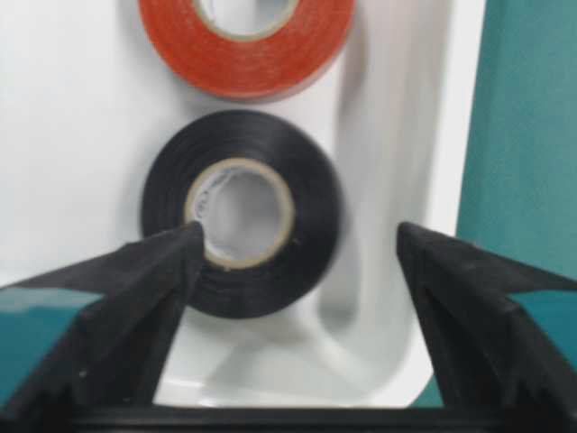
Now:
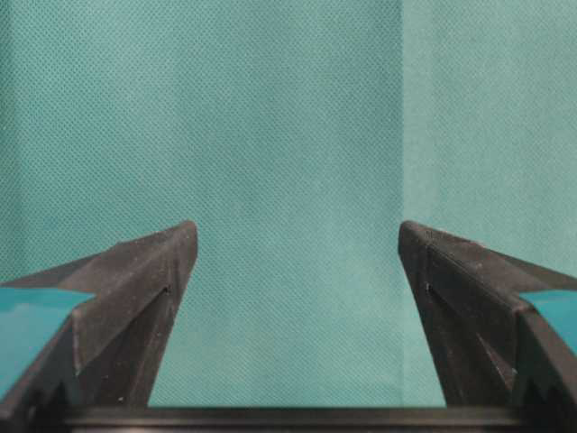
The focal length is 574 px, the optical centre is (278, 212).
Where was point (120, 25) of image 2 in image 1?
out of view
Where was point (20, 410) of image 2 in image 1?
on the gripper
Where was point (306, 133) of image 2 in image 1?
out of view
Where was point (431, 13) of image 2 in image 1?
out of view
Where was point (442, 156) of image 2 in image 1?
out of view
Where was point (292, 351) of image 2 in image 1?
out of view
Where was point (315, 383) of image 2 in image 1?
out of view
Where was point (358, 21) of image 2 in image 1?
out of view
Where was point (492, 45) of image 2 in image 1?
out of view
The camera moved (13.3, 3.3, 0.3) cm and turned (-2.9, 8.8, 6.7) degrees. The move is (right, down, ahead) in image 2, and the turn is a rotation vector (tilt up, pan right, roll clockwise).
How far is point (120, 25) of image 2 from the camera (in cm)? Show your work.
Same point in image 1: out of view, so can't triangulate
Depth ≈ 20.9 cm
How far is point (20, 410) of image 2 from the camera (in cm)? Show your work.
Same point in image 1: it moves with the camera, so can't triangulate
Depth ≈ 8.6 cm
